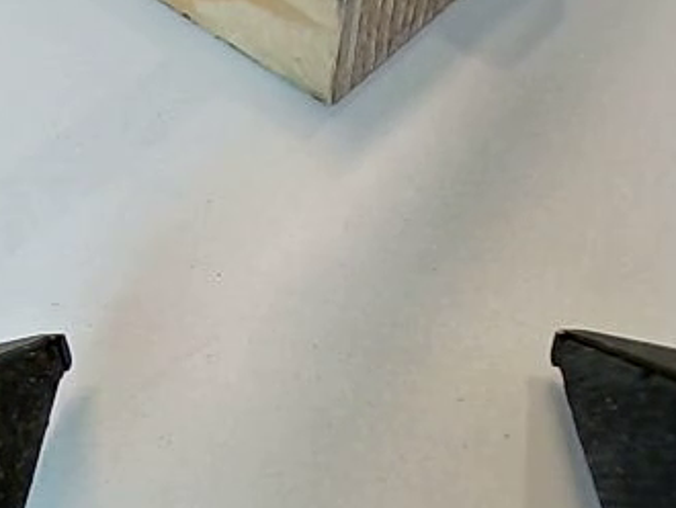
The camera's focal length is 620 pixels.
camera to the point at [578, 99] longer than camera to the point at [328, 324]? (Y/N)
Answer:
Y
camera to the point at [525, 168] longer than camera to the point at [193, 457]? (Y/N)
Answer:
Y
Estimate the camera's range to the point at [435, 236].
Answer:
12.5 cm
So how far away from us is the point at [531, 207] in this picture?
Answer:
12.9 cm
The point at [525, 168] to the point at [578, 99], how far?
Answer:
2.4 cm
